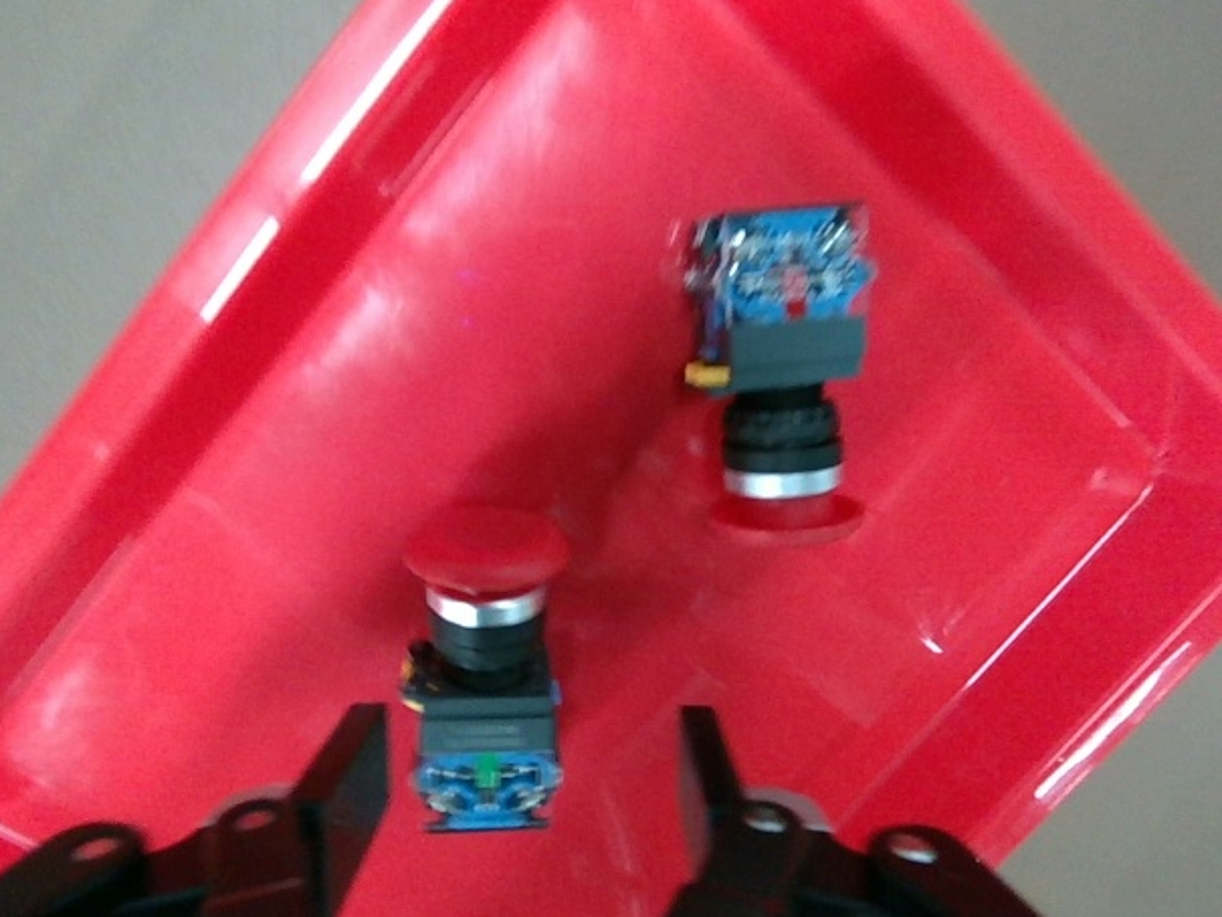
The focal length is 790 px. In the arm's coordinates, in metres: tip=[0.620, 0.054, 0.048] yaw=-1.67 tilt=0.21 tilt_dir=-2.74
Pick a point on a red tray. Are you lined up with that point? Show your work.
Red tray: at (425, 312)
Spot straight below the gripper: (529, 693)
Error right in the picture ≈ -0.021 m
Error up in the picture ≈ 0.085 m
Picture right, in the arm's axes = (cos(yaw), sin(yaw)) = (cos(-1.67), sin(-1.67)) = (-0.099, -0.995)
Picture up, in the arm's axes = (-sin(yaw), cos(yaw)) = (0.995, -0.099)
Move = error right × picture right + error up × picture up = -0.021 × (-0.099, -0.995) + 0.085 × (0.995, -0.099) = (0.087, 0.012) m
Goal = tip + move = (0.620, 0.054) + (0.087, 0.012) = (0.707, 0.066) m
Distance to move = √(0.087² + 0.012²) = 0.088 m
Lined up (within 0.02 m)? 0.088 ≥ 0.02, so no
